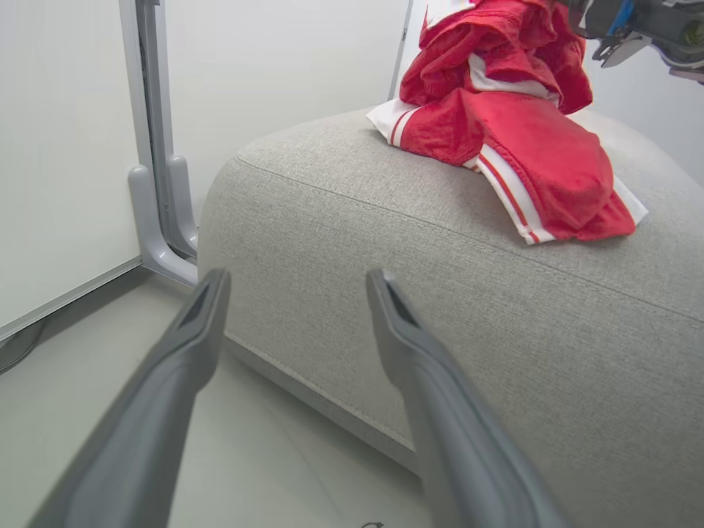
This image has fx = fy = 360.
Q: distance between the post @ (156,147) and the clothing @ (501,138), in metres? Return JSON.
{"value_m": 0.539}
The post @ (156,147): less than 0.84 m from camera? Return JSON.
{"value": true}
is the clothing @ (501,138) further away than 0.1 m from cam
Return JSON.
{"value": true}
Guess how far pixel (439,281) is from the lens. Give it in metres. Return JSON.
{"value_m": 0.287}
